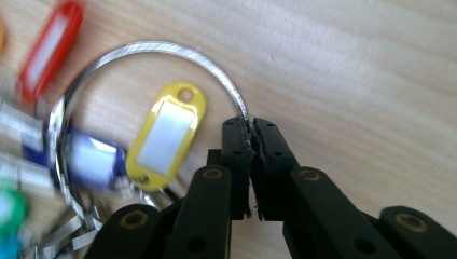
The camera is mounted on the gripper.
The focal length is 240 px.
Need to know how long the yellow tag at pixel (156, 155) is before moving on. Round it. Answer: Roughly 5 cm
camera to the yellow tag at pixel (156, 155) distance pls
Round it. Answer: Roughly 11 cm
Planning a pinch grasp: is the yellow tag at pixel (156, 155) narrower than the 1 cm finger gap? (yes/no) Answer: No
